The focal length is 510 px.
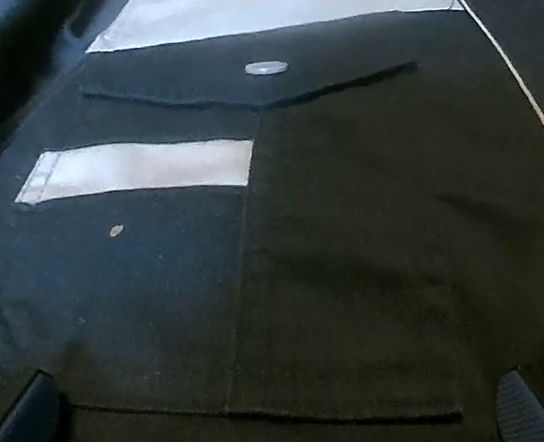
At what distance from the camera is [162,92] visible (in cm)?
17.1

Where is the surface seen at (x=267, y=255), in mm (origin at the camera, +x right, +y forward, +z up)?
(-1, 117, -8)

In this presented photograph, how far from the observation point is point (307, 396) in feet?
0.309

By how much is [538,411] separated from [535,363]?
0.019 meters

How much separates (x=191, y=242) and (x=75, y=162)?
5.9 cm

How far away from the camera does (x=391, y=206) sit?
0.122 m

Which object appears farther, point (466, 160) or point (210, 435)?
point (466, 160)

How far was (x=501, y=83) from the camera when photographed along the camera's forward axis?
0.490 ft

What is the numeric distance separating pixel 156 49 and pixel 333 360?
15.0 centimetres

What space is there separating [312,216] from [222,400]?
0.049 m

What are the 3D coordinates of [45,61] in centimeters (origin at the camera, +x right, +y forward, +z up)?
(-10.7, 21.6, 7.7)

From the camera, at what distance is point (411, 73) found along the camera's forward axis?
0.158 m

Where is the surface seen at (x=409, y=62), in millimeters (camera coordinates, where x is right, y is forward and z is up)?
(46, 161, 54)

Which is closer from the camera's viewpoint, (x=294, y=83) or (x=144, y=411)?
(x=144, y=411)

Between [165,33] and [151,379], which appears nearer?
[151,379]

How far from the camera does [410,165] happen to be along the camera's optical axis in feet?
0.425

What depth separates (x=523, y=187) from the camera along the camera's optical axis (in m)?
0.120

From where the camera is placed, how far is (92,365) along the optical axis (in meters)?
0.105

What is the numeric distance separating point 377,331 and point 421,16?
0.138 m

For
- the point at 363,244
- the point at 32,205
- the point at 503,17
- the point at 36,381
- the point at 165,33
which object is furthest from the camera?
the point at 165,33

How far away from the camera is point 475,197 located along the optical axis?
12.0cm

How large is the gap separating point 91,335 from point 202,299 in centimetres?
2.8

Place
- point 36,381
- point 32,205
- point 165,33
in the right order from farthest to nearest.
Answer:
point 165,33, point 32,205, point 36,381
